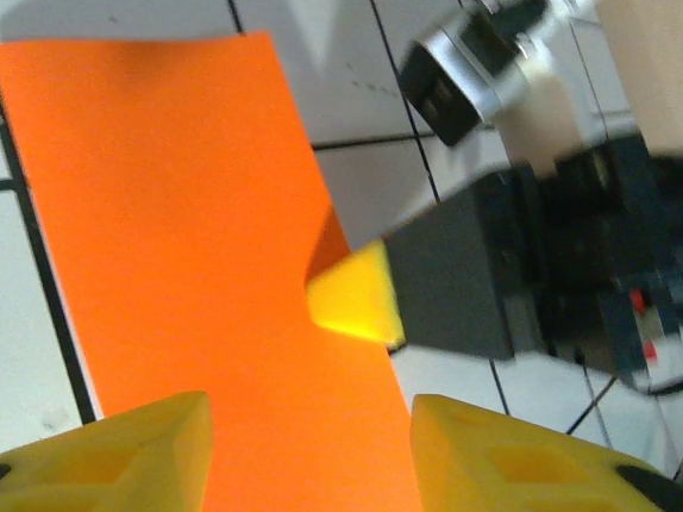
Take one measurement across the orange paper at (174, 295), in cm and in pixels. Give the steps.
Real span ≈ 10.9 cm
Edge pixels: (74, 328), (344, 240)
Span in pixels = √((344 − 74)² + (328 − 240)²) = 284 px
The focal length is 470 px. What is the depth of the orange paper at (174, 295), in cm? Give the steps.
Distance = focal length × real span / span in pixels = 470 × 10.9 / 284 = 18.0 cm
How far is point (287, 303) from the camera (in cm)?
18.2
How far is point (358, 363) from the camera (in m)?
0.192
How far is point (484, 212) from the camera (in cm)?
14.8
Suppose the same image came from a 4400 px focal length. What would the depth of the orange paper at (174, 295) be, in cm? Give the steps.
Distance = focal length × real span / span in pixels = 4400 × 10.9 / 284 = 168.9 cm
